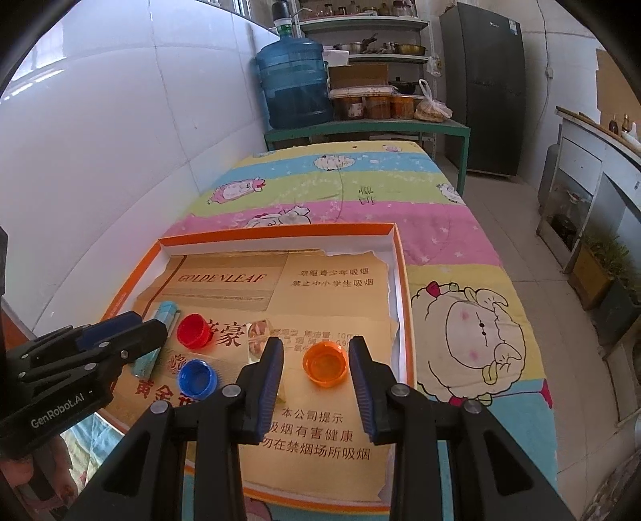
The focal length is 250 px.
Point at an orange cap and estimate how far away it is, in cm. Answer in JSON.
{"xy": [325, 359], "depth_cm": 16.4}
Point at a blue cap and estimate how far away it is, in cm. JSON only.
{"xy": [196, 378], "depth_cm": 16.3}
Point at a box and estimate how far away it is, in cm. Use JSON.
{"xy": [361, 75], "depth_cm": 73.1}
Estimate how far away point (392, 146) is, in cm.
52.4
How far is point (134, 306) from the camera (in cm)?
23.3
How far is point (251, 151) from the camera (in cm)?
73.7
